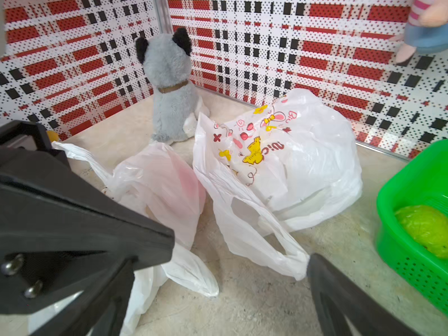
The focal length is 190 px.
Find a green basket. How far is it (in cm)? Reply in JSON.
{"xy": [434, 275], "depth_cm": 21.7}
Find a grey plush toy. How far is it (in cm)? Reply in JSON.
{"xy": [164, 58], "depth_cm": 41.7}
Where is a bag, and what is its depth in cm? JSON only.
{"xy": [276, 166], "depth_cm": 34.0}
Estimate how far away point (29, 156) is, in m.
0.091
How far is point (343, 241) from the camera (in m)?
0.316
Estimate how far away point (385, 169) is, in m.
0.413
